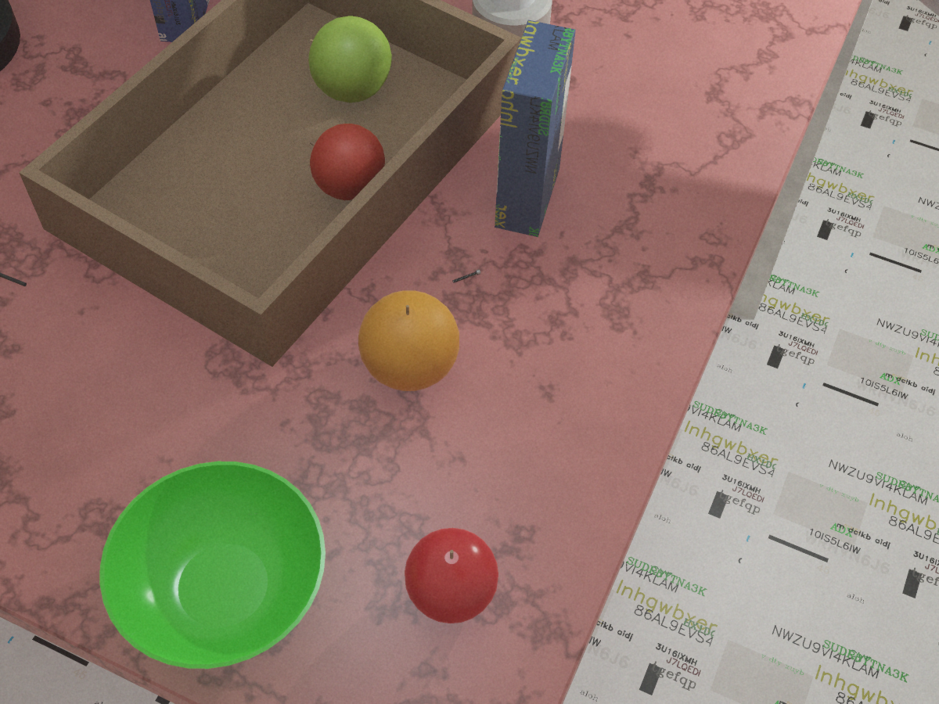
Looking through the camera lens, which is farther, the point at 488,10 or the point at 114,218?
the point at 488,10

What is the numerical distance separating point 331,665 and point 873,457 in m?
1.06

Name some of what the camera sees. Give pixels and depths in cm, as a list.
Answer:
- box (533,126): 97.0 cm

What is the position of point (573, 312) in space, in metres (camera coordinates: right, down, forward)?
(0.090, -0.034, 1.038)

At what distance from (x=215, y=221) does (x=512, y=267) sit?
0.27m

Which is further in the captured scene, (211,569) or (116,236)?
(116,236)

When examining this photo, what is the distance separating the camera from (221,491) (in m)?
0.91

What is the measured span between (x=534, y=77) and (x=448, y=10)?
22.0cm

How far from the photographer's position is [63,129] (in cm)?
114.6

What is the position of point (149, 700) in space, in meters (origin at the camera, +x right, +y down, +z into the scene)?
(-0.393, 0.428, 1.484)

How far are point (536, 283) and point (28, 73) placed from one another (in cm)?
55.2

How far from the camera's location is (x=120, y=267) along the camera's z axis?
1.04 m

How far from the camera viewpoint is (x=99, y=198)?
1.10 m

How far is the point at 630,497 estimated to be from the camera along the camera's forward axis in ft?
3.09

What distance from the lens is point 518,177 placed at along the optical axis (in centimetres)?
102.4

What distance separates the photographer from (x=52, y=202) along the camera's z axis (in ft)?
3.35

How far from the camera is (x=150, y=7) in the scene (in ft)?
4.08
